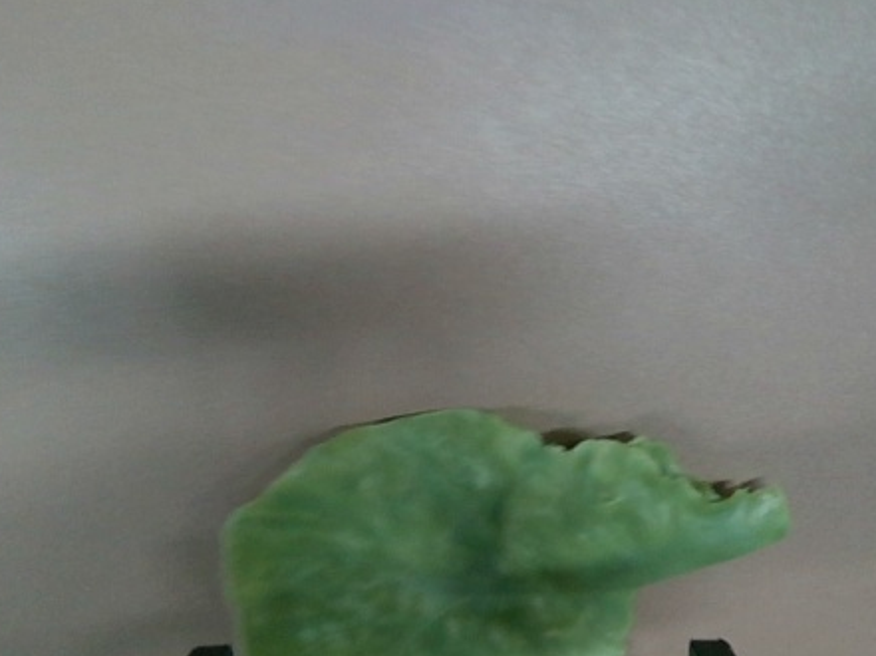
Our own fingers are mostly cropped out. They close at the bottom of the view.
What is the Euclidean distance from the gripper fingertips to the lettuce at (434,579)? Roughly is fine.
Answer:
5 centimeters.
